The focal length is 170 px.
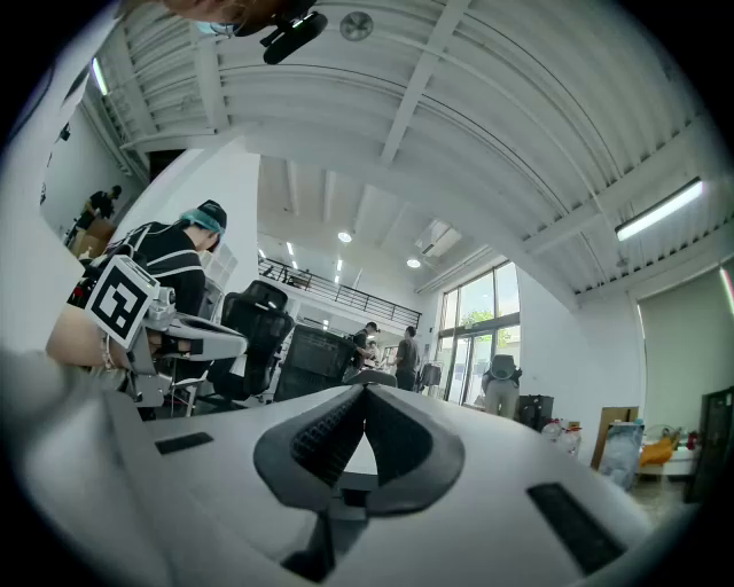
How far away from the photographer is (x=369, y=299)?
7457 millimetres

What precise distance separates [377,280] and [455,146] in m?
6.57

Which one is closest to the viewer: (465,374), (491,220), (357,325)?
(491,220)

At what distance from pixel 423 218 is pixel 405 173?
4.70 meters

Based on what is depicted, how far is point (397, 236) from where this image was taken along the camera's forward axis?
6707 mm

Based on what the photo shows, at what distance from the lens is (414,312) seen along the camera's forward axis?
25.329 feet

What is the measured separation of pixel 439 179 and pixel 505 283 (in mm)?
4430

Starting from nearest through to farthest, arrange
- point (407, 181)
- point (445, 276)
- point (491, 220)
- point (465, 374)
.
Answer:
point (407, 181), point (491, 220), point (465, 374), point (445, 276)

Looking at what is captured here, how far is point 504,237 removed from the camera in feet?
5.31

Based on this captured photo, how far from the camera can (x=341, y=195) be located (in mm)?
5776

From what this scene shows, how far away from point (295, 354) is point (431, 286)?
6969mm

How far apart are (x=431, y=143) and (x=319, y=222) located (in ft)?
22.46

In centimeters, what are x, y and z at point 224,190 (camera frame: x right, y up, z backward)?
(-208.5, 153.6, -184.5)

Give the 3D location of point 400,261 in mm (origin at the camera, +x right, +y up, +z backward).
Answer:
(1556, 1619, -7939)

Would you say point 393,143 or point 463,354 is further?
point 463,354

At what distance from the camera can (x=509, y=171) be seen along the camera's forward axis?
1.09 metres

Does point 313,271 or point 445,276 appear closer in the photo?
point 445,276

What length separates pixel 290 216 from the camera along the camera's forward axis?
689.7 centimetres

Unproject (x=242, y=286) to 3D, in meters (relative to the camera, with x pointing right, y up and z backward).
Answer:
(-2.881, 0.239, -3.471)

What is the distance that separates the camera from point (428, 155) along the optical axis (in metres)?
1.27

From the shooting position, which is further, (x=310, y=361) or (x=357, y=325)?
(x=357, y=325)

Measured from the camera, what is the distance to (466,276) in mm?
5733

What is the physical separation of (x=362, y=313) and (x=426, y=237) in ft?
12.28
